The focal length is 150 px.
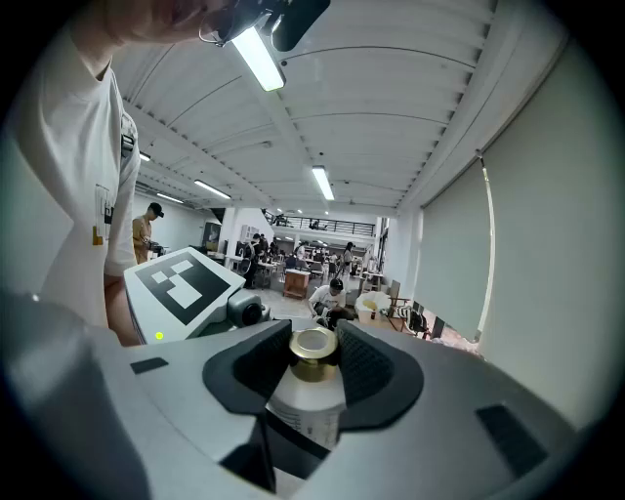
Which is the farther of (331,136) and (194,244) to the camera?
(194,244)

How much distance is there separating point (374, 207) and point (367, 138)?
98.02 inches

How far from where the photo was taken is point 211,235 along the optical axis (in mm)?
5468

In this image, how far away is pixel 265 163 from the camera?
2730mm

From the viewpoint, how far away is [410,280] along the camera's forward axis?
8.493 ft

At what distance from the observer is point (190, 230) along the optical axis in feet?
17.048

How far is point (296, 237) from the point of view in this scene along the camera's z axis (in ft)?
18.482

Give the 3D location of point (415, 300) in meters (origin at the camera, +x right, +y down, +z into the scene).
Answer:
(1.925, 0.991, 2.386)

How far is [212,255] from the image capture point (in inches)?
196.81

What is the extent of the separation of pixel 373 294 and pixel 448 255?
2274 mm

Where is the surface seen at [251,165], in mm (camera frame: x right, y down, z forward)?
(-1348, -1792, 2835)

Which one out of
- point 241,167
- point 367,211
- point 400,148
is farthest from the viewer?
point 367,211

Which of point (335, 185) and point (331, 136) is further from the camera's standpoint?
point (335, 185)

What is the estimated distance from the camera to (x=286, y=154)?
7.756ft

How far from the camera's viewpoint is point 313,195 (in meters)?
4.164

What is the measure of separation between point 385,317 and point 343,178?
110.60 inches

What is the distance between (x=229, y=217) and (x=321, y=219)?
11.947 feet
